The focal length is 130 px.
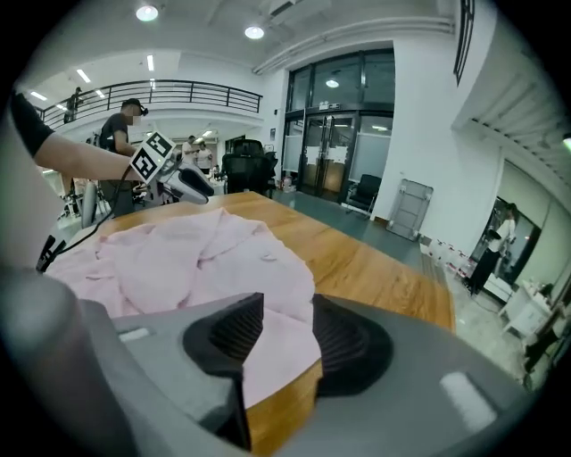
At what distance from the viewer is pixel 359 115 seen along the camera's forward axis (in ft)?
8.255

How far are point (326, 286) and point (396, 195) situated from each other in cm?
310.9

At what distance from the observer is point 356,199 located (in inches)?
113.53

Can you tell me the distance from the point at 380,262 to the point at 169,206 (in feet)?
2.783

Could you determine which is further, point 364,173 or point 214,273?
point 364,173

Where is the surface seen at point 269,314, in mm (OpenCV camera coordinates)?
(-25, 129, 181)

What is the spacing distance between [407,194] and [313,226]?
290.6cm

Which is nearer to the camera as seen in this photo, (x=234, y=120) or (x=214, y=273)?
(x=214, y=273)

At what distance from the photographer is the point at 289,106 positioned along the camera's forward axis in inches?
150.36

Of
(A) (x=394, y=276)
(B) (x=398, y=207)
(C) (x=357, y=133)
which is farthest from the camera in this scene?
(C) (x=357, y=133)

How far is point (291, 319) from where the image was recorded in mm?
176

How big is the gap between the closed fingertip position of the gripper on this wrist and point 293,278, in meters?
0.150

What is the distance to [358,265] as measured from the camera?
0.298m

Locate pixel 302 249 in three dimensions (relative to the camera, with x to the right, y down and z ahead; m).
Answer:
(0.039, 0.053, 0.337)

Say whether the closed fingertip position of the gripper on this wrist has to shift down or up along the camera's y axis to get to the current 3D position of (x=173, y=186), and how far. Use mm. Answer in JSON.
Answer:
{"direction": "up", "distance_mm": 144}

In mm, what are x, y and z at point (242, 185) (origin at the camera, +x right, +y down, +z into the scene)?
(-491, -480, 1415)

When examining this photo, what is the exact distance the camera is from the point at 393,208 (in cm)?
236.6

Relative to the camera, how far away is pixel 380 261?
313 mm

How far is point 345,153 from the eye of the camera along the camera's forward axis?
3.117 metres

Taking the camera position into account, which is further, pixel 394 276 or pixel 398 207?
pixel 398 207

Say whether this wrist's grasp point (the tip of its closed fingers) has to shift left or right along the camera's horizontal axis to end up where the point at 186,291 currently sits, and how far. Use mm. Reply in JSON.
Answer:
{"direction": "left", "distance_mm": 167}

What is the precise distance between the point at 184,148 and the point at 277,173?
3.254 m

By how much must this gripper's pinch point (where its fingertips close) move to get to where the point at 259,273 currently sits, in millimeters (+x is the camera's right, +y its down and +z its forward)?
(-46, 35, 147)

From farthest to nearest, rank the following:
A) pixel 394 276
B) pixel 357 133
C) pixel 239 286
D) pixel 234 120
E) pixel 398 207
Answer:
pixel 234 120 > pixel 357 133 > pixel 398 207 > pixel 394 276 > pixel 239 286

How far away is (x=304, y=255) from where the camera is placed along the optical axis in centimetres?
31.6

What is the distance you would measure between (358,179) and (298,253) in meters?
3.621

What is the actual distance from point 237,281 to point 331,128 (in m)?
4.296
